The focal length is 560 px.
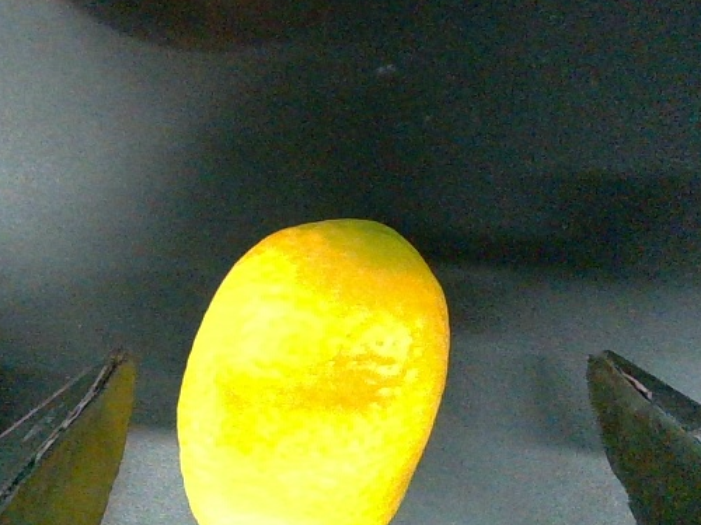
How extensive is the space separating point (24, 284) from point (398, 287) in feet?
0.424

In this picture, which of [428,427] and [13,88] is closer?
[428,427]

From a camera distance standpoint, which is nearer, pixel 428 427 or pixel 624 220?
pixel 428 427

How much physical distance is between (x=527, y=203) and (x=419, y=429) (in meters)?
0.071

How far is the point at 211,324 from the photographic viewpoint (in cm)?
11.5

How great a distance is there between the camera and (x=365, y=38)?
158 mm

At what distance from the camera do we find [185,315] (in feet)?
0.537

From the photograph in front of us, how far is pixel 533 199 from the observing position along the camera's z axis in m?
0.150

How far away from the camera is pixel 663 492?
0.088m

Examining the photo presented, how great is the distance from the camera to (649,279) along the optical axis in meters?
0.144

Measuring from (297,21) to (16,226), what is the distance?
0.362ft

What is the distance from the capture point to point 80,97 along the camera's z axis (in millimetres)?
170

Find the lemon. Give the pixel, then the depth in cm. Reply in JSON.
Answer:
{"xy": [314, 394], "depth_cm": 10.2}

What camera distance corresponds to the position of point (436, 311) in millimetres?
116

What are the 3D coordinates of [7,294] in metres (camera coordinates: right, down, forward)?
(-0.111, 0.011, 0.172)

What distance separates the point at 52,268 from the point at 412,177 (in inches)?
4.52

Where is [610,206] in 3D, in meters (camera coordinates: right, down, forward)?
(0.066, -0.014, 0.146)
